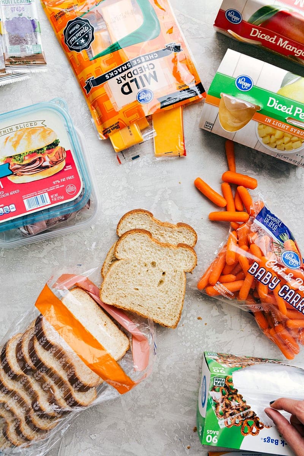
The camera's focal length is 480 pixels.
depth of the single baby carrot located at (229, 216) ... 64.4 cm
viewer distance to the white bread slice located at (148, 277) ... 63.4 cm
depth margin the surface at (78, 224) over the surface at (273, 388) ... 9.6 cm
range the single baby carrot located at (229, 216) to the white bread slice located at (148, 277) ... 13.5 cm
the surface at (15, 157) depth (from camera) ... 61.0 cm
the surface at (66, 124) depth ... 61.9 cm
